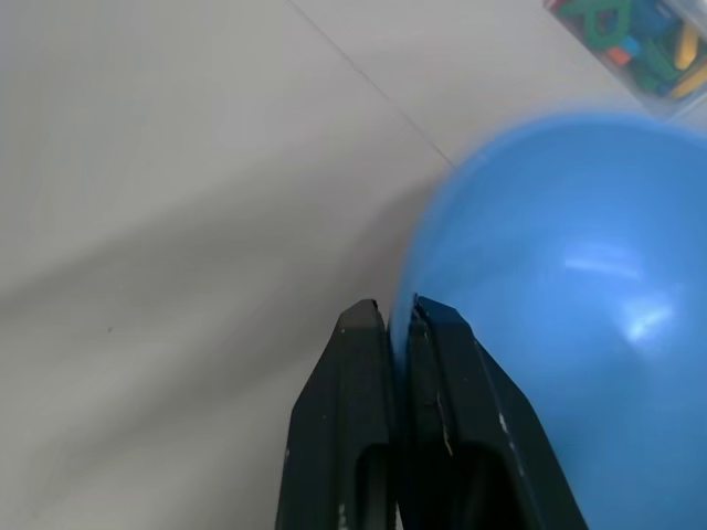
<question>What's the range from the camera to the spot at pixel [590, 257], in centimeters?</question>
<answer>13.5cm, roughly.</answer>
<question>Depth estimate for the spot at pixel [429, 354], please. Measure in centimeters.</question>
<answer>The spot at pixel [429, 354] sits about 7.1cm away.</answer>
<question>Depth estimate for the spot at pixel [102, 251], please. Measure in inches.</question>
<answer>Roughly 5.2in from the viewpoint.</answer>
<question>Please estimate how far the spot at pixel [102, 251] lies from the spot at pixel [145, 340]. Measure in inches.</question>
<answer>Best guess: 1.2in.</answer>
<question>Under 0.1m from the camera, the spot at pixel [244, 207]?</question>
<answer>No</answer>
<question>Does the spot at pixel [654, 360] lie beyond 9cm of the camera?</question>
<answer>Yes</answer>
